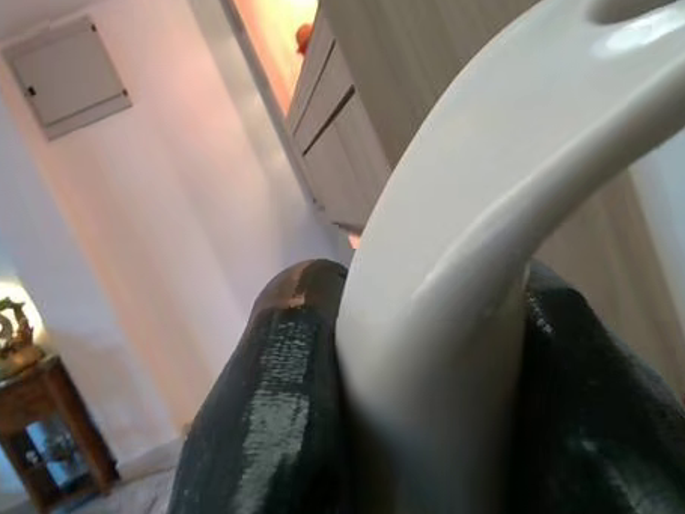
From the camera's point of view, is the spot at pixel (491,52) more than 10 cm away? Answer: no
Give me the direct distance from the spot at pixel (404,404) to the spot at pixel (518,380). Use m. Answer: 0.013
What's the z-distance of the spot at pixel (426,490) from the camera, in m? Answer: 0.065
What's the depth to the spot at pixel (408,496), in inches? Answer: 2.6
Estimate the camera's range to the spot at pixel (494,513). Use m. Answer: 0.070
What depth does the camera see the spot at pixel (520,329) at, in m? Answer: 0.061
